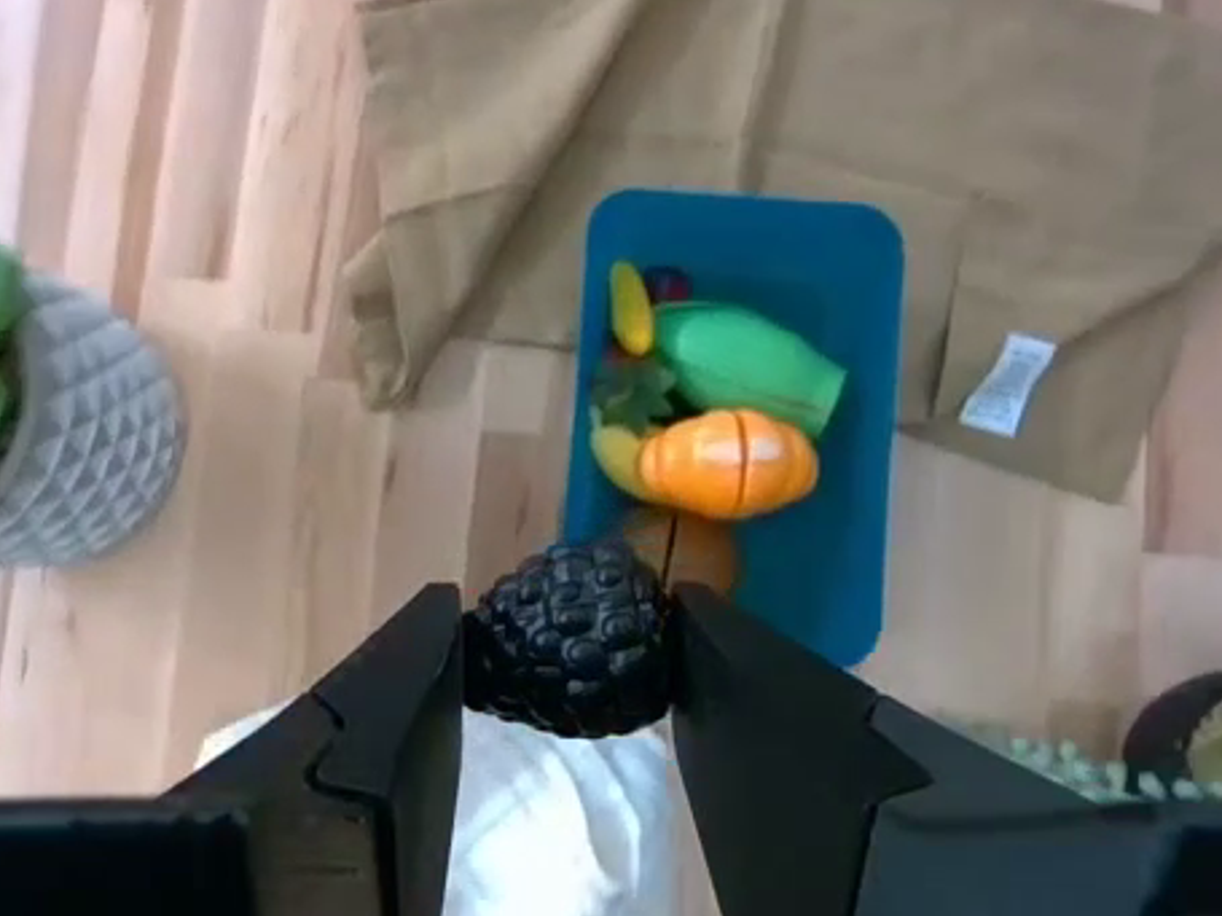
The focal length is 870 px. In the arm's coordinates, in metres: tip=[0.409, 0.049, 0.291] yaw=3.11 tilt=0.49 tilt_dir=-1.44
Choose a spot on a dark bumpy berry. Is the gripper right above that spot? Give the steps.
Dark bumpy berry: pixel (568, 662)
Going straight down, the gripper lands at: (580, 629)
Error right in the image ≈ -0.002 m
Error up in the image ≈ -0.004 m
Image right, in the arm's axes = (cos(yaw), sin(yaw)) = (cos(3.11), sin(3.11)) = (-1.000, 0.032)
Image up, in the arm's axes = (-sin(yaw), cos(yaw)) = (-0.032, -1.000)
Move = error right * image right + error up * image up = -0.002 * (-1.000, 0.032) + (-0.004) * (-0.032, -1.000) = (0.002, 0.004) m
Goal = tip + move = (0.409, 0.049) + (0.002, 0.004) = (0.411, 0.053) m
Distance to move = sqrt(0.002^2 + 0.004^2) = 0.004 m
Lined up (within 0.02 m)? 0.004 < 0.02, so yes
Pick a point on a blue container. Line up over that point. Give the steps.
Blue container: pixel (801, 259)
Going straight down, the gripper lands at: (580, 629)
Error right in the image ≈ 0.098 m
Error up in the image ≈ 0.150 m
Image right, in the arm's axes = (cos(yaw), sin(yaw)) = (cos(3.11), sin(3.11)) = (-1.000, 0.032)
Image up, in the arm's axes = (-sin(yaw), cos(yaw)) = (-0.032, -1.000)
Move = error right * image right + error up * image up = 0.098 * (-1.000, 0.032) + 0.150 * (-0.032, -1.000) = (-0.103, -0.147) m
Goal = tip + move = (0.409, 0.049) + (-0.103, -0.147) = (0.306, -0.098) m
Distance to move = sqrt((-0.103)^2 + (-0.147)^2) = 0.179 m
Already lined up (within 0.02 m)? 0.179 >= 0.02, so no
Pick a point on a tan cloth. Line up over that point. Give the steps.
Tan cloth: pixel (1046, 119)
Going straight down, the gripper lands at: (580, 629)
Error right in the image ≈ 0.225 m
Error up in the image ≈ 0.229 m
Image right, in the arm's axes = (cos(yaw), sin(yaw)) = (cos(3.11), sin(3.11)) = (-1.000, 0.032)
Image up, in the arm's axes = (-sin(yaw), cos(yaw)) = (-0.032, -1.000)
Move = error right * image right + error up * image up = 0.225 * (-1.000, 0.032) + 0.229 * (-0.032, -1.000) = (-0.232, -0.222) m
Goal = tip + move = (0.409, 0.049) + (-0.232, -0.222) = (0.177, -0.173) m
Distance to move = sqrt((-0.232)^2 + (-0.222)^2) = 0.321 m
Already lined up (within 0.02 m)? 0.321 >= 0.02, so no
